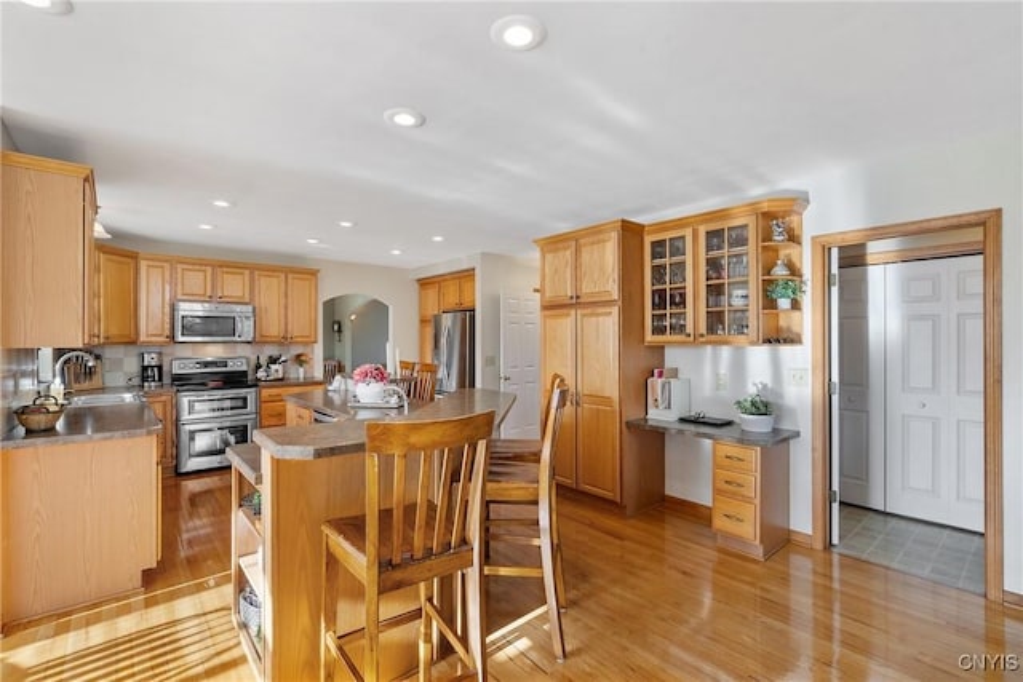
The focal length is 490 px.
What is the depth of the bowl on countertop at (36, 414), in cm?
253.7
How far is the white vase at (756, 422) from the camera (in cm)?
333.4
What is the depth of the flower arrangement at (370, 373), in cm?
317.8
